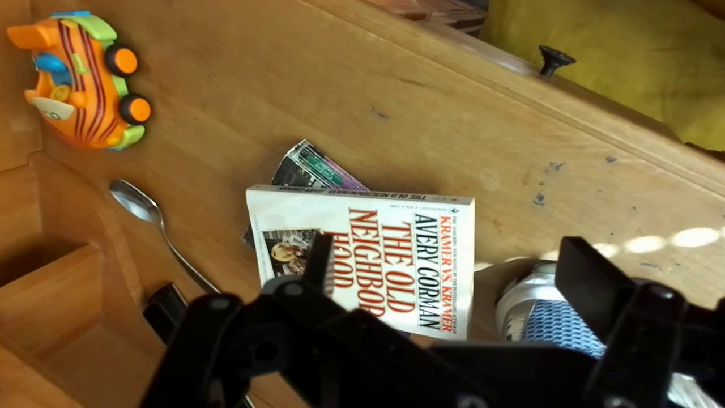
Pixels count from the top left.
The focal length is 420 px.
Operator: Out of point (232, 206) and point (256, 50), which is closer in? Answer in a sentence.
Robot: Point (256, 50) is in front.
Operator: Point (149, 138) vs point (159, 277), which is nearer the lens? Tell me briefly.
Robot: Point (149, 138).
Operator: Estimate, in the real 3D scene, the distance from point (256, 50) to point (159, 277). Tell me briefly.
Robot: Looks like 31.9 cm.
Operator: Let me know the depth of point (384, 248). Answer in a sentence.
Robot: It's 30.0 cm away.
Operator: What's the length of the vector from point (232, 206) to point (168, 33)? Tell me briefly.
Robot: roughly 16.3 cm
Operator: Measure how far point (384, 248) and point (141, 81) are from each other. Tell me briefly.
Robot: Best guess: 28.7 cm.
